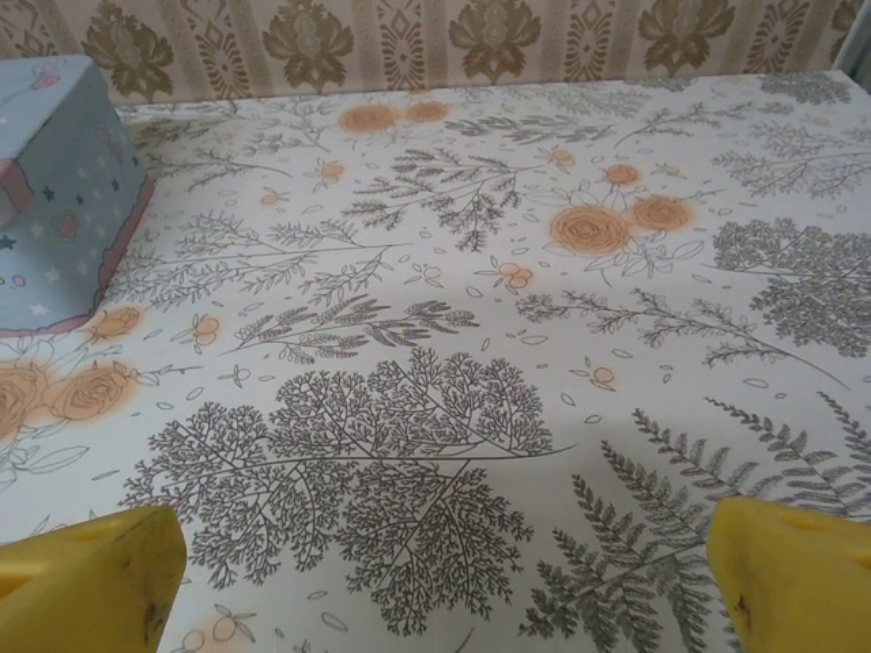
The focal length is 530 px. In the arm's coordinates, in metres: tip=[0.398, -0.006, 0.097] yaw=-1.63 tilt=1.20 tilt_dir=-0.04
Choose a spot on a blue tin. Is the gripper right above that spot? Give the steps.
Blue tin: pixel (60, 191)
Where the gripper would land: (459, 646)
Offset right in the image ≈ -0.169 m
Offset up in the image ≈ 0.169 m
Image right, in the arm's axes = (cos(yaw), sin(yaw)) = (cos(-1.63), sin(-1.63)) = (-0.059, -0.998)
Image up, in the arm's axes = (-sin(yaw), cos(yaw)) = (0.998, -0.059)
Move = offset right * image right + offset up * image up = -0.169 * (-0.059, -0.998) + 0.169 * (0.998, -0.059) = (0.179, 0.159) m
New position = tip + move = (0.398, -0.006) + (0.179, 0.159) = (0.577, 0.153) m
Distance to move = sqrt(0.179^2 + 0.159^2) = 0.239 m
Lined up (within 0.02 m)? 0.239 >= 0.02, so no
